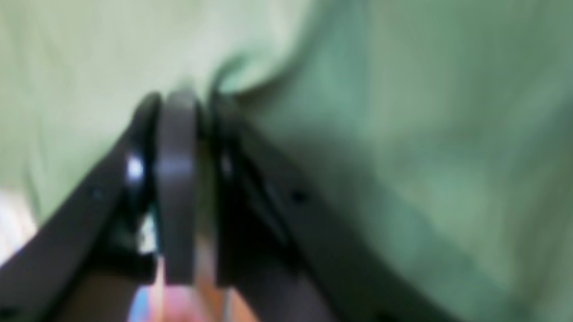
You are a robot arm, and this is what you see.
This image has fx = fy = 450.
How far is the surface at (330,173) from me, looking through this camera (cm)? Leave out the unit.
17.2
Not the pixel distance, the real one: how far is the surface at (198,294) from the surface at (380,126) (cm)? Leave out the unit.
10.5
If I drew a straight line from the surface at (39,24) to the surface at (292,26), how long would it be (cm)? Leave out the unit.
15.2
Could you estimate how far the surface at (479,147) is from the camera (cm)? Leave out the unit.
17.2
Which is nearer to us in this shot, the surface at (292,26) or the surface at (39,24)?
surface at (292,26)
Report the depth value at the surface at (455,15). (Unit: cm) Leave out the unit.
17.5
